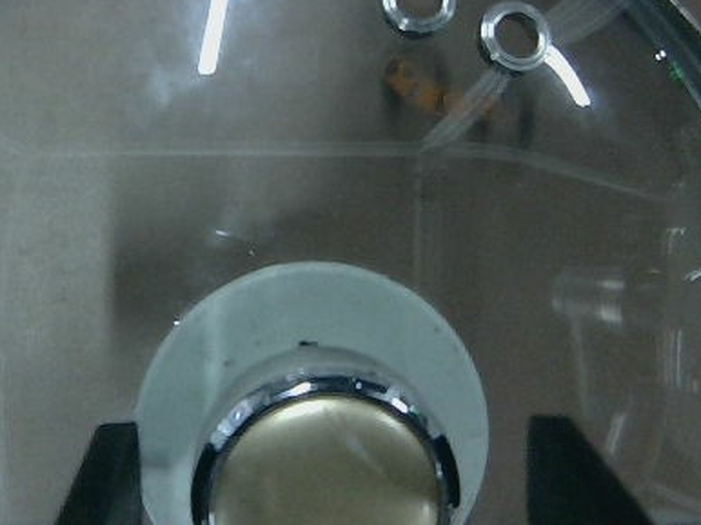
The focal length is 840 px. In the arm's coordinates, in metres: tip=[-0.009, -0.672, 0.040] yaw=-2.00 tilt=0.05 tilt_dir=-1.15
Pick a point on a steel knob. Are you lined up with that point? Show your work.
Steel knob: pixel (318, 484)
Where the gripper would land: (329, 458)
Error right in the image ≈ -0.005 m
Error up in the image ≈ 0.006 m (measured parallel to the ground, though from here the point appears below the landing spot)
Image right, in the arm's axes = (cos(yaw), sin(yaw)) = (cos(-2.00), sin(-2.00)) = (-0.416, -0.909)
Image up, in the arm's axes = (-sin(yaw), cos(yaw)) = (0.909, -0.416)
Move = error right × image right + error up × image up = -0.005 × (-0.416, -0.909) + 0.006 × (0.909, -0.416) = (0.008, 0.002) m
Target = tip + move = (-0.009, -0.672) + (0.008, 0.002) = (-0.001, -0.670) m
Length of the move = √(0.008² + 0.002²) = 0.008 m
Lined up (within 0.02 m)? 0.008 < 0.02, so yes
